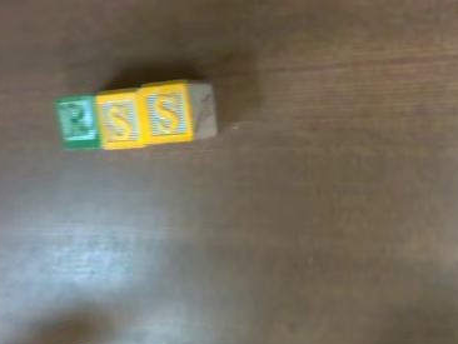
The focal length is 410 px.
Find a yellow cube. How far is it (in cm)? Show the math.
Location: (122, 111)
Endpoints: (118, 90), (124, 148)
Apparent size = sqrt((124 - 118)^2 + (148 - 90)^2) = 58 px
Real size: about 3.2 cm
Distance from the camera = focal length * real size / apparent size = 410 * 3.2 / 58 = 22.6 cm
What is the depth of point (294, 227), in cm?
25.3
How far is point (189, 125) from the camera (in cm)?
22.1
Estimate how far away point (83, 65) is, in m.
0.262
